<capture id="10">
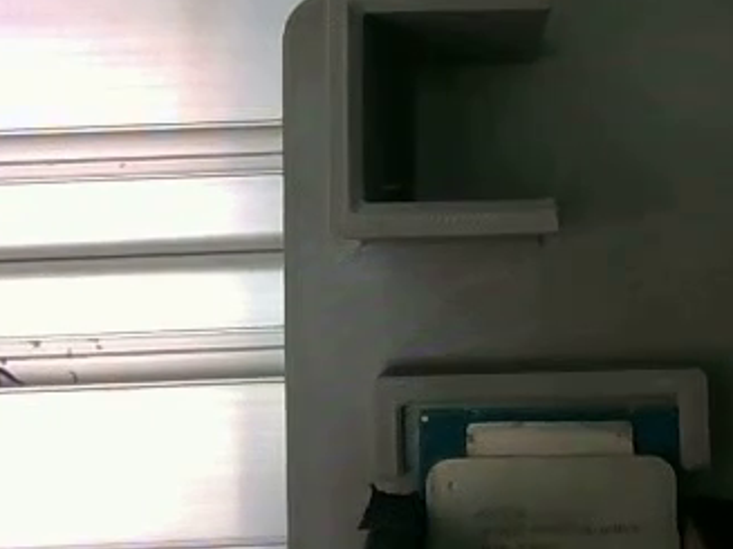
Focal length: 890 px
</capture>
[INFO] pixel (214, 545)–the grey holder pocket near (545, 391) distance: 7 cm
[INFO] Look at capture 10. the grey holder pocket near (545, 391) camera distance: 15 cm
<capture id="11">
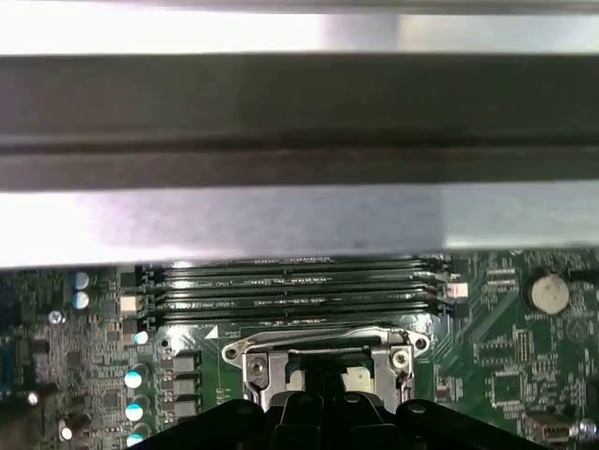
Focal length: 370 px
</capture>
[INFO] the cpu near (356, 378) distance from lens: 18 cm
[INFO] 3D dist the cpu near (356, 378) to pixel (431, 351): 4 cm
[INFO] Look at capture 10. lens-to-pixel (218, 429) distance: 18 cm
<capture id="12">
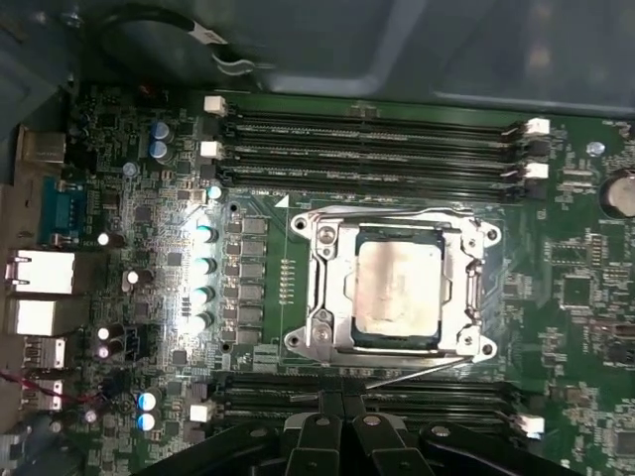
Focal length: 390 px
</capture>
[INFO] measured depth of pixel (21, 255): 16 cm
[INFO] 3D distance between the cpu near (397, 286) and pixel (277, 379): 7 cm
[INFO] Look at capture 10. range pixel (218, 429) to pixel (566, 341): 7 cm
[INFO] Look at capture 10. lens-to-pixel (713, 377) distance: 16 cm
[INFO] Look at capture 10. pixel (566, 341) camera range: 16 cm
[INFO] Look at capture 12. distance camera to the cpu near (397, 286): 18 cm
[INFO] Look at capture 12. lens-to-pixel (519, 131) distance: 19 cm
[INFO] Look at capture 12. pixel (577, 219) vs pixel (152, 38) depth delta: 5 cm
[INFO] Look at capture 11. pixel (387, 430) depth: 9 cm
